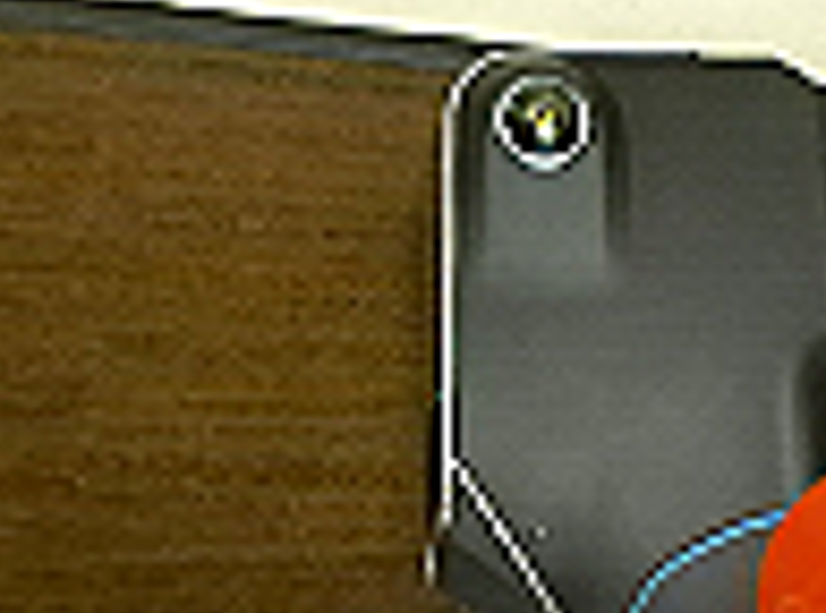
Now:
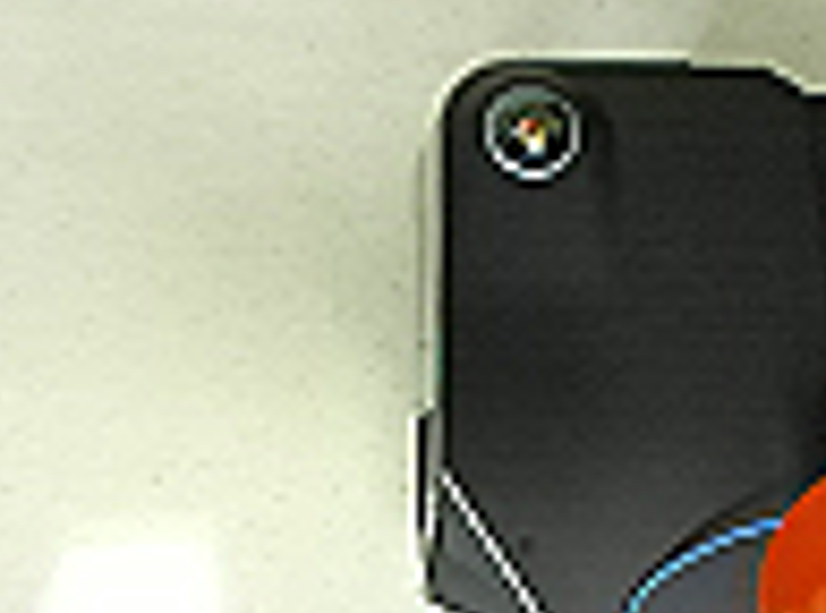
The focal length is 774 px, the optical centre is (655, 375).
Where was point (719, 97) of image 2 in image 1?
[729, 89]
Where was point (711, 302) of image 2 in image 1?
[720, 293]
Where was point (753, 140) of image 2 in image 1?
[763, 131]
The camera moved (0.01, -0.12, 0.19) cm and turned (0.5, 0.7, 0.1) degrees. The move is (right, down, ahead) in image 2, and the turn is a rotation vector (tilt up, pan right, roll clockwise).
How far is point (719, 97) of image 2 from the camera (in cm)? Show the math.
In image 1: (729, 89)
Lens distortion: small
Corrected for the turn = (729, 89) rotated by (-0.5, -0.7, -0.1) degrees = (719, 97)
Disparity in x = 719 - 719 = 0 px, too small to triangulate
Depth ≈ 47.4 cm
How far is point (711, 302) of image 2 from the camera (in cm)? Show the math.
In image 1: (720, 293)
Lens distortion: small
Corrected for the turn = (720, 293) rotated by (-0.5, -0.7, -0.1) degrees = (710, 300)
Disparity in y = 300 - 302 = -2 px, too small to triangulate
Depth ≈ 44.4 cm
